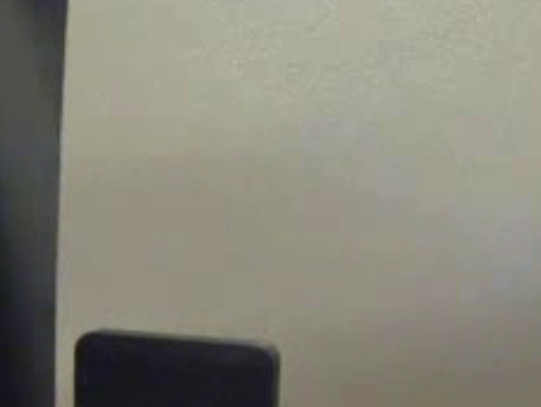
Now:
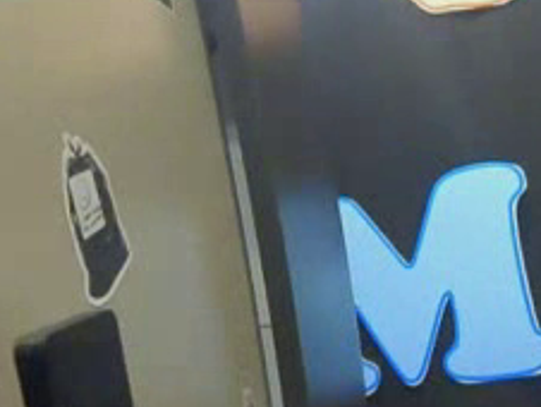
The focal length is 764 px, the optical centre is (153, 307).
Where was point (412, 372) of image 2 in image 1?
out of view
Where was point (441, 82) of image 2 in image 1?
out of view
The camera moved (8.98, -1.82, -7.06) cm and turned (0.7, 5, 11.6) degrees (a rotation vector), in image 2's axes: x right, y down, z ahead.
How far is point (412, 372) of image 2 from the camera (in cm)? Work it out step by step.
Match in image 1: out of view, so can't triangulate
Depth: about 88.4 cm
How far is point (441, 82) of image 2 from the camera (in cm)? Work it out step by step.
Match in image 1: out of view, so can't triangulate
Depth: about 91.1 cm
